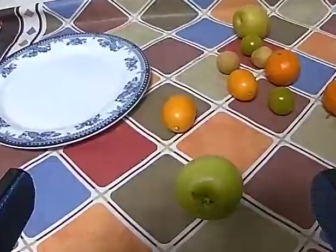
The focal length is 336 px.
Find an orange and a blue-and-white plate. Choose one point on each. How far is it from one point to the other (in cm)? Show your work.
Orange: pixel (179, 113), depth ≈ 30.9 cm
Blue-and-white plate: pixel (2, 126), depth ≈ 32.7 cm
Offset across the image ≈ 19.1 cm
Depth offset = 32.7 - 30.9 = 1.8 cm
Total distance = √(offset across the image² + depth offset²) = √(19.1² + 1.8²) = 19.2 cm
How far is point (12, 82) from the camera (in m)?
0.40
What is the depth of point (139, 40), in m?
0.47
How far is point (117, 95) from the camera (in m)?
0.36
